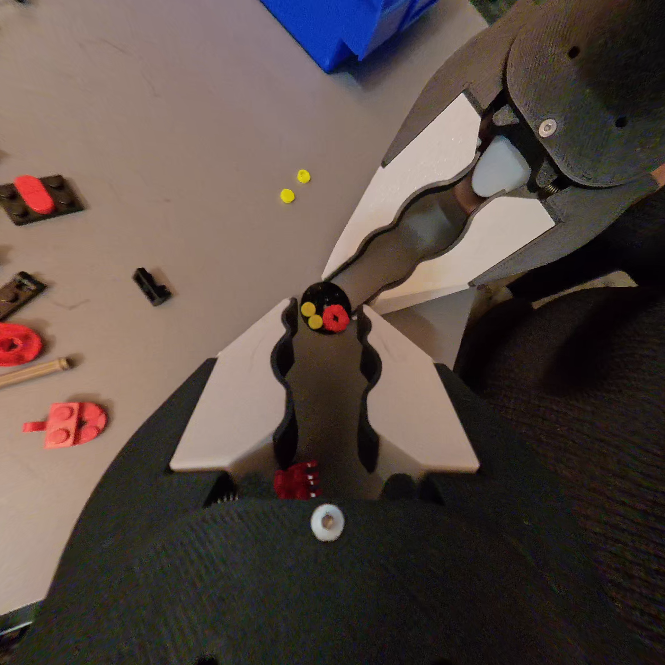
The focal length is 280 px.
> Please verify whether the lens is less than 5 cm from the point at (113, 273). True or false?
false
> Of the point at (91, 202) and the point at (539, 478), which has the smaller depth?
the point at (539, 478)
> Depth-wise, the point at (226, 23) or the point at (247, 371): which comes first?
the point at (247, 371)
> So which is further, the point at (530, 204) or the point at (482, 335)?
the point at (482, 335)
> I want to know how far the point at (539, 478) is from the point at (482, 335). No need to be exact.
19 cm
